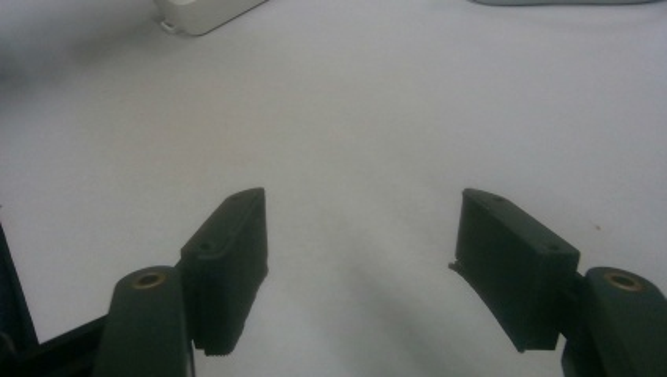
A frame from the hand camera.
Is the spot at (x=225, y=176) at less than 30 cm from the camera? Yes.
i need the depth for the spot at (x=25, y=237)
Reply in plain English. 19.3 cm.
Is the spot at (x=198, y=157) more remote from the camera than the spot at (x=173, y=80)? No.
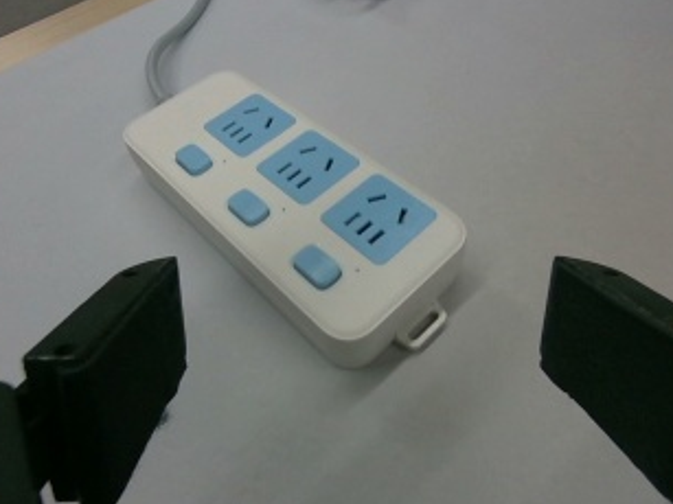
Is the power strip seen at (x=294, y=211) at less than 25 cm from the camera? Yes.
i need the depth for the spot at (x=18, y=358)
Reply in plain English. 19.8 cm.
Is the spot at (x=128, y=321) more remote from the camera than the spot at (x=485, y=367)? No.
